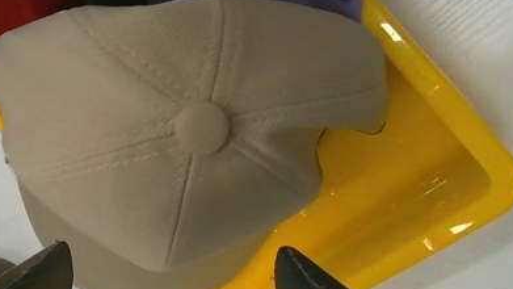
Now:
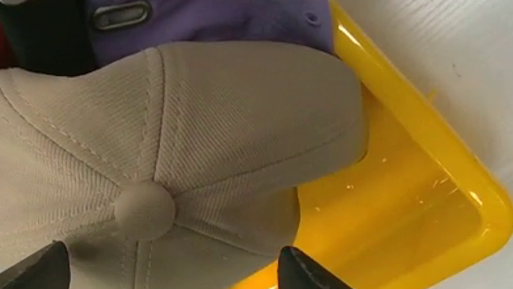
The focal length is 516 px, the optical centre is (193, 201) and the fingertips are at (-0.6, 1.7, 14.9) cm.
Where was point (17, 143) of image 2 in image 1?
[89, 65]
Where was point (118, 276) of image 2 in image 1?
[168, 194]
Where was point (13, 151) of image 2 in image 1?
[84, 73]
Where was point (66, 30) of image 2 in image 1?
out of view
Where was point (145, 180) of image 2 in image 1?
[204, 100]
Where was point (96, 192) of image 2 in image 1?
[158, 110]
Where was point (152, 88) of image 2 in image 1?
[214, 21]
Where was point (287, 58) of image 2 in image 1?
[326, 17]
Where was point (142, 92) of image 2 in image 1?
[205, 23]
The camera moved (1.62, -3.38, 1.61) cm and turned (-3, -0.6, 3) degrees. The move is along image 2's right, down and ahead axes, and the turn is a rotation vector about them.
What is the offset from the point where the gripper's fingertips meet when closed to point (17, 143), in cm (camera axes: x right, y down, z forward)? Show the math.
Match in image 1: (89, 65)
Lens distortion: small
Without the rotation = (89, 65) rotated by (3, 0.6, -3) degrees = (85, 42)
Disparity in y = 42 - 143 = -101 px
Pixels from centre = 42 - 201 = -159 px
Depth = (focal length × move down - pixels from centre × move ahead) / disparity = (516 × (-3.38) - (-159) × 1.61) / (-101) = (-1744.08 - (-255.99)) / (-101) = -1488.09 / (-101) = 14.7 cm
Right of the camera = (x - centre x) × depth / focal length = (17 - 193) × 14.7 / 516 = -5.0 cm
Down from the camera = (y - centre y) × depth / focal length = (143 - 201) × 14.7 / 516 = -1.7 cm
Offset = (right, down, depth) - fingertips = (-5.0, -1.7, 14.7) - (-0.6, 1.7, 14.9) = (-4.4, -3.4, -0.2) cm
If I closed now, would that point be between the fingertips? no
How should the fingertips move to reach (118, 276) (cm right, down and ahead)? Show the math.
Match in image 1: (168, 194)
Lens distortion: small
Without the rotation = (168, 194) rotated by (3, 0.6, -3) degrees = (172, 168)
Disparity in y = 168 - 276 = -108 px
Pixels from centre = 168 - 201 = -33 px
Depth = (focal length × move down - pixels from centre × move ahead) / disparity = (516 × (-3.38) - (-33) × 1.61) / (-108) = (-1744.08 - (-53.13)) / (-108) = -1690.95 / (-108) = 15.7 cm
Right of the camera = (x - centre x) × depth / focal length = (118 - 193) × 15.7 / 516 = -2.3 cm
Down from the camera = (y - centre y) × depth / focal length = (276 - 201) × 15.7 / 516 = 2.3 cm
Offset = (right, down, depth) - fingertips = (-2.3, 2.3, 15.7) - (-0.6, 1.7, 14.9) = (-1.7, 0.6, 0.8) cm
If I closed now, would that point be between the fingertips? yes
